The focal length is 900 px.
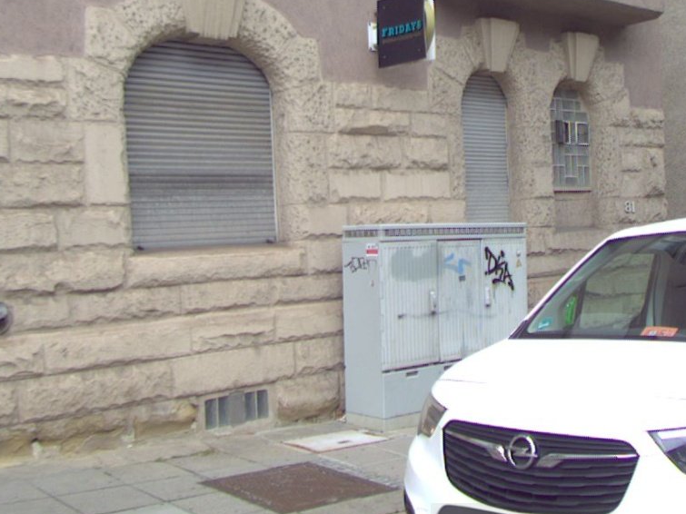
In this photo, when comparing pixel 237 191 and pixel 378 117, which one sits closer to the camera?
pixel 237 191

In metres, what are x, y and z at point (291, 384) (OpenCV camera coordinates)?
(-0.45, 1.05, 7.73)

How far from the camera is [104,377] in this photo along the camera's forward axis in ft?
21.8

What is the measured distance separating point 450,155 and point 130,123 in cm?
338

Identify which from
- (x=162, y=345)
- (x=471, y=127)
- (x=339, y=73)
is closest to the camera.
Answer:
(x=162, y=345)

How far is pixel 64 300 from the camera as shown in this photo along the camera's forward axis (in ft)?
21.5

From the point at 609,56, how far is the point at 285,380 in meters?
5.95

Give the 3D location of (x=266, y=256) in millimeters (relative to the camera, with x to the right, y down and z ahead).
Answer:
(-651, -4, 7665)

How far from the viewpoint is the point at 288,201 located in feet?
26.3

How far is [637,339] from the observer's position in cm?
369

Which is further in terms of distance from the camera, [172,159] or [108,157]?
[172,159]

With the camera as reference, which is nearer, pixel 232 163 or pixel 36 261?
pixel 36 261

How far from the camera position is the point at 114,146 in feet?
22.4

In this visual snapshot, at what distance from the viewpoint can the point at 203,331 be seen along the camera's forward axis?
23.7 feet

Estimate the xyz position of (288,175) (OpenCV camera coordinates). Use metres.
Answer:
(-0.48, -0.69, 8.01)

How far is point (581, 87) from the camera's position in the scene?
10.9 metres

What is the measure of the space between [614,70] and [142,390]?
7.09 m

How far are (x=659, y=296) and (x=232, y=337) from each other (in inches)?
138

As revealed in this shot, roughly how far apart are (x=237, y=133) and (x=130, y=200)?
3.97ft

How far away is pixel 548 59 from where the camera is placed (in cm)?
1017

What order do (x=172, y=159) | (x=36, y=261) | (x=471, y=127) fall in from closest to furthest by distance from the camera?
(x=36, y=261)
(x=172, y=159)
(x=471, y=127)

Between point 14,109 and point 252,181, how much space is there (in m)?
2.26

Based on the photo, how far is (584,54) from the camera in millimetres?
10455
